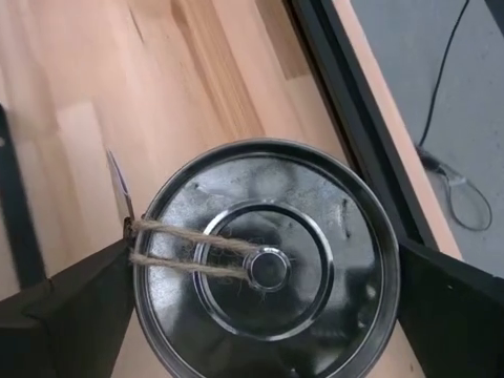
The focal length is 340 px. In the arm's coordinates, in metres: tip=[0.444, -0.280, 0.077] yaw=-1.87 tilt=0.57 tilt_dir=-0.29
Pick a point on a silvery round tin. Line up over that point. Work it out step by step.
Silvery round tin: at (264, 258)
Where the gripper would land: (260, 249)
Error right in the picture ≈ 0.001 m
Error up in the picture ≈ -0.003 m
Picture right, in the arm's axes = (cos(yaw), sin(yaw)) = (cos(-1.87), sin(-1.87)) = (-0.295, -0.956)
Picture up, in the arm's axes = (-sin(yaw), cos(yaw)) = (0.956, -0.295)
Move = error right × picture right + error up × picture up = 0.001 × (-0.295, -0.956) + (-0.003) × (0.956, -0.295) = (-0.003, 0.000) m
Target = tip + move = (0.444, -0.280) + (-0.003, 0.000) = (0.441, -0.280) m
Length of the move = √((-0.003)² + 0.000²) = 0.003 m
Lined up before the move (within 0.02 m)? 0.003 < 0.02, so yes
